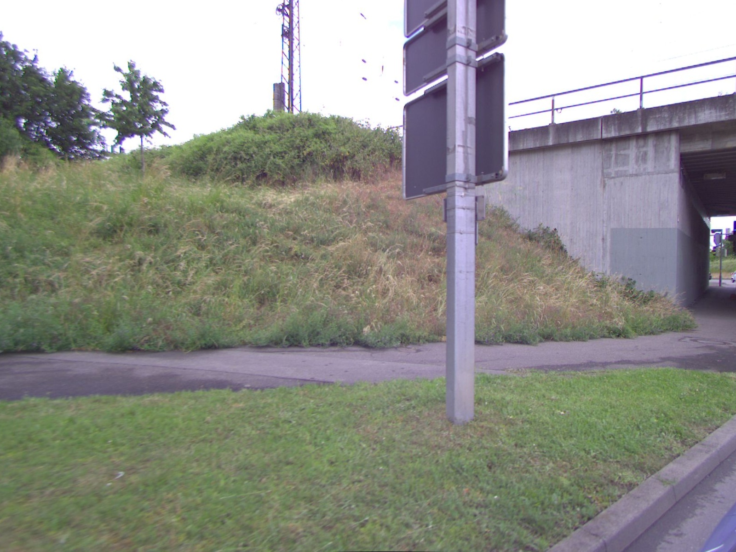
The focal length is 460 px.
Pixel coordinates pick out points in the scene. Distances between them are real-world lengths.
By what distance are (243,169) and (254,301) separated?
8.38m

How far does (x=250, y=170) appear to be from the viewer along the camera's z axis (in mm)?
15836

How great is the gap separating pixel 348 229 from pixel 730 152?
12.4 m

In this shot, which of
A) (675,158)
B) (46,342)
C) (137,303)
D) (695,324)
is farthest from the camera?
(675,158)

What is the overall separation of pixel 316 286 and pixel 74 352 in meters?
4.36

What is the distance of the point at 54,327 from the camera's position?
20.7ft

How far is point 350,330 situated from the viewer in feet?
24.0

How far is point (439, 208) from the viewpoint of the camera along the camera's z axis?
44.6 feet

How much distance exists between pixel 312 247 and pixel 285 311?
294cm

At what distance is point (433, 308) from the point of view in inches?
377

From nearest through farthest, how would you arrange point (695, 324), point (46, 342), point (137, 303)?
1. point (46, 342)
2. point (137, 303)
3. point (695, 324)

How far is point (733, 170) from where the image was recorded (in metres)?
16.4

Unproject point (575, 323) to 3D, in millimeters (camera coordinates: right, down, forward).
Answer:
(4262, 930, 9199)

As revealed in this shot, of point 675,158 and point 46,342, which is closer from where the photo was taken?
point 46,342

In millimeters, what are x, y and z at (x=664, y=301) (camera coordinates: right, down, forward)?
(8579, 712, 12815)

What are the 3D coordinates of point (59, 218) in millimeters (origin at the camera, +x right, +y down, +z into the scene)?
(-6660, -1190, 10164)

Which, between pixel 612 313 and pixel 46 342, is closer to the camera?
pixel 46 342

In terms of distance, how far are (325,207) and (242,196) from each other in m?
2.59

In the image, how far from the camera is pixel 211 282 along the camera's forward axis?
28.3 feet

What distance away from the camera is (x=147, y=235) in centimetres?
979

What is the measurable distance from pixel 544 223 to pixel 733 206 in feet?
66.5

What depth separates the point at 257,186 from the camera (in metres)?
13.7
